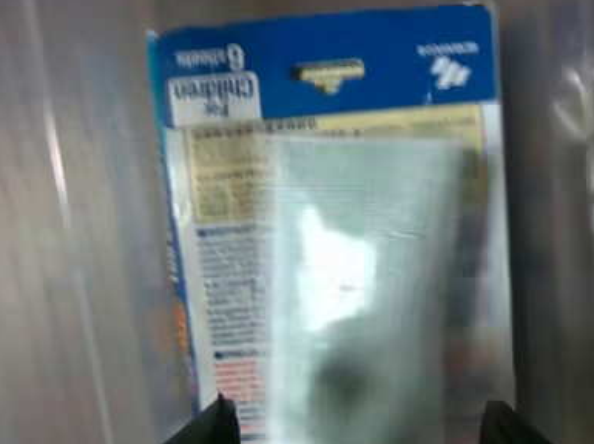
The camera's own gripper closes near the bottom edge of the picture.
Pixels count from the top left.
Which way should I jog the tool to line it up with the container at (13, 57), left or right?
To line up with the container at (13, 57), the gripper must shift left.
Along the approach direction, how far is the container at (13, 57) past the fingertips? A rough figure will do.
In the gripper's forward direction, the gap from the tips to the container at (13, 57) measures 4 in.
